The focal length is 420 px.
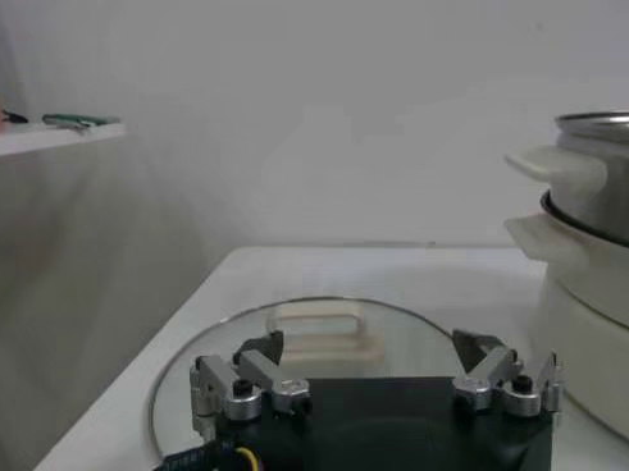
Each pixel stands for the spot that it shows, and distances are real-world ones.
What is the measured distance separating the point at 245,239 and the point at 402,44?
0.39 metres

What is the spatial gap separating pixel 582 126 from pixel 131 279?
0.74 meters

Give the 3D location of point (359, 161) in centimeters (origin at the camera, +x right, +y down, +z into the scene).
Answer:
(7.1, -11.4, 65.4)

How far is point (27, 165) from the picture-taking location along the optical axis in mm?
737

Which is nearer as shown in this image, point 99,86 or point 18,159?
point 99,86

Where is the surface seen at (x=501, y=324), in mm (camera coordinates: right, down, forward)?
(207, 98, 448)

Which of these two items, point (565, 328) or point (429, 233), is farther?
point (429, 233)

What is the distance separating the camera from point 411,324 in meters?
0.45

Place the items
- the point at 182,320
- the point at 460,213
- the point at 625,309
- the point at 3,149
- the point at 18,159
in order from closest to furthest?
the point at 625,309 → the point at 3,149 → the point at 182,320 → the point at 460,213 → the point at 18,159

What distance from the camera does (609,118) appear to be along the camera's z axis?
38.5 centimetres

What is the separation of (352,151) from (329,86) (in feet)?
0.33

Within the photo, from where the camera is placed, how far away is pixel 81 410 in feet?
2.97

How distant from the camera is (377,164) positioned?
0.65 metres

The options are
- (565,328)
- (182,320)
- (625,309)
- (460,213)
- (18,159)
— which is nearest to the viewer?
(625,309)

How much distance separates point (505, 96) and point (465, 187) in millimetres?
143

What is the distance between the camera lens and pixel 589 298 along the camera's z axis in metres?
0.28

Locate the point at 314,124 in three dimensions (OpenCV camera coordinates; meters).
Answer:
(0.001, -0.169, 0.646)

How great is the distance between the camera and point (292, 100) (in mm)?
638

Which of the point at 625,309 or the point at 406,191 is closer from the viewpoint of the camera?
the point at 625,309

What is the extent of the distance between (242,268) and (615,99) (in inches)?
23.32

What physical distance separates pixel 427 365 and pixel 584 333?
14.1 cm

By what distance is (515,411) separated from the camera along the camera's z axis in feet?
0.47

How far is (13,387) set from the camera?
0.91 metres
